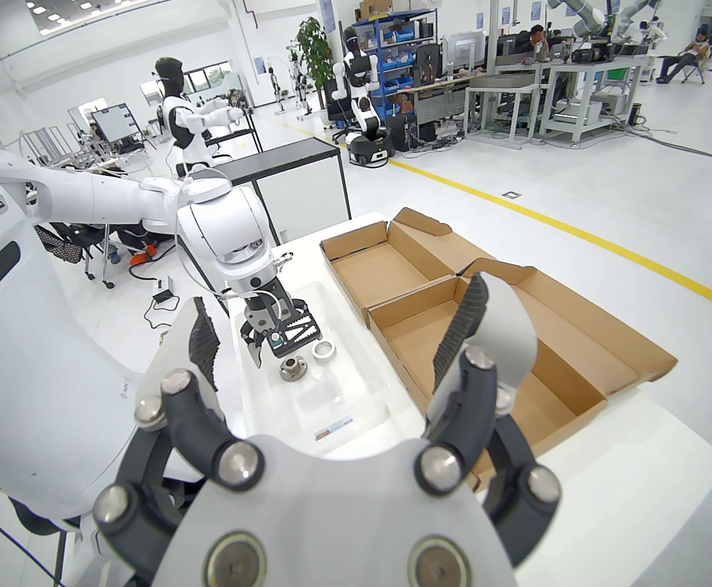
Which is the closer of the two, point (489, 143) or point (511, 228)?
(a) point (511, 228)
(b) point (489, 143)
a
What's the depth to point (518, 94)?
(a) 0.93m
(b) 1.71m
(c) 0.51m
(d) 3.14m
d
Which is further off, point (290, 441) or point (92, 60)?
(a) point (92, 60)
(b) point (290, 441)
a
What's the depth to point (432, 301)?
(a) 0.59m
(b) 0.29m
a
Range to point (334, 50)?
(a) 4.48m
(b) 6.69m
a
